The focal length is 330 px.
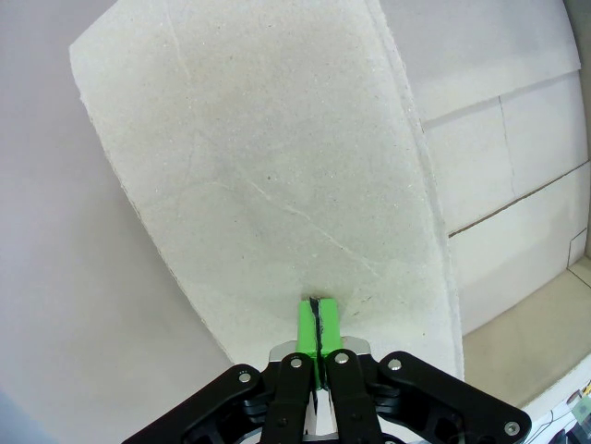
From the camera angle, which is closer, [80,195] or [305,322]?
[305,322]

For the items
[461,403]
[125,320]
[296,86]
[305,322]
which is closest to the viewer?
[461,403]

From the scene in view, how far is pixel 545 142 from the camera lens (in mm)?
232

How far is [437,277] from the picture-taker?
0.479 ft

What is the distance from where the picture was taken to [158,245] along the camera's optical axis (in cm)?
14.4

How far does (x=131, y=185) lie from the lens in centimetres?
13.2

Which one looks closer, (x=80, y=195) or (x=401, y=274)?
(x=401, y=274)

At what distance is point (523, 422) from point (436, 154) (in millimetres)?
194

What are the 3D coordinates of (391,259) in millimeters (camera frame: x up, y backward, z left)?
(-10, -143, -40)

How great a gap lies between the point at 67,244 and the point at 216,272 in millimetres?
147

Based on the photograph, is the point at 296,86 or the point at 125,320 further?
the point at 125,320

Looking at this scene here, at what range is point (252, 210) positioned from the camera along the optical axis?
135 mm

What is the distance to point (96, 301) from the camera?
227 millimetres

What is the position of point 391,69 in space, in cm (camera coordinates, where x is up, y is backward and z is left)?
(6.2, -11.0, -3.4)

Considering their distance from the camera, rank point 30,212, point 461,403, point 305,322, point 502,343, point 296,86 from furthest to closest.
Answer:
point 502,343 > point 30,212 > point 305,322 > point 296,86 > point 461,403

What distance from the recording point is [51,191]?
0.620 feet

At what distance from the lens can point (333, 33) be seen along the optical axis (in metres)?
0.104

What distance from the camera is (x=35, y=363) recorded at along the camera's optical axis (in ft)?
0.797

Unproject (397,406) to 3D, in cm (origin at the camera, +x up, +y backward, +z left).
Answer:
(-5.5, -9.6, -3.1)

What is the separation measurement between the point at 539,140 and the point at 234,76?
26.2 cm

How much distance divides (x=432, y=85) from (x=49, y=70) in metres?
0.262

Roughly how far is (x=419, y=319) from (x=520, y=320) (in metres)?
0.218

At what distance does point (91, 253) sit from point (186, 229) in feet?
0.418
